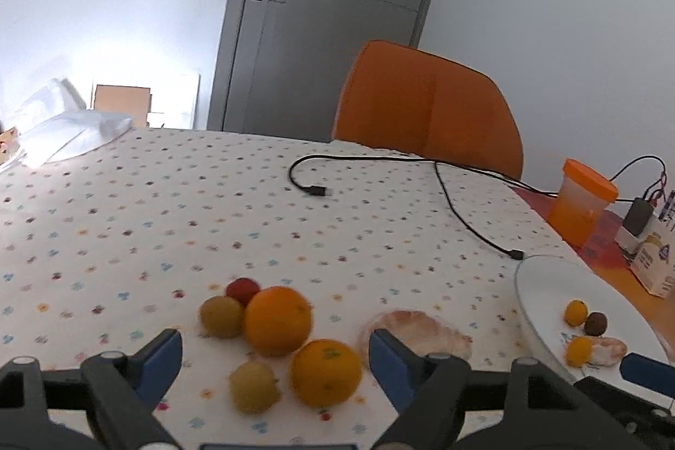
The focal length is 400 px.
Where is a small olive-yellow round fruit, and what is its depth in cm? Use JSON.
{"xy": [220, 314], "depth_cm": 23.6}
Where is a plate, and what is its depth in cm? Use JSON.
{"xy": [548, 283], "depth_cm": 33.5}
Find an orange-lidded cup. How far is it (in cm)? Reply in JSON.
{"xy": [587, 193], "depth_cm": 45.5}
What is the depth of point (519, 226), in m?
0.494
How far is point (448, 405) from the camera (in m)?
0.073
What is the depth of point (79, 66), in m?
1.461
